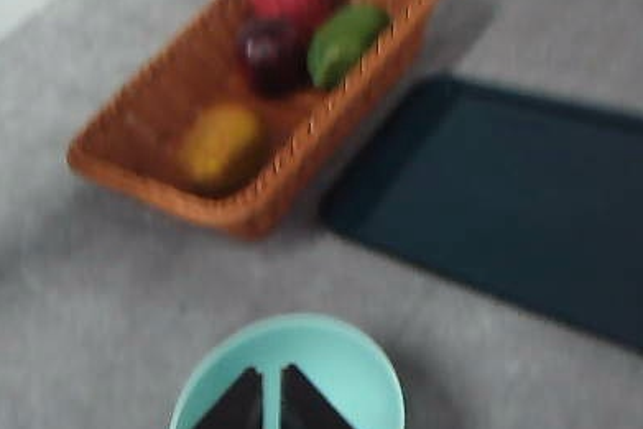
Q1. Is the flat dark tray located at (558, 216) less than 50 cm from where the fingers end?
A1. yes

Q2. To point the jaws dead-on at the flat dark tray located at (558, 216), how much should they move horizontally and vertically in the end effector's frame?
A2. right 17.6 cm, down 9.3 cm

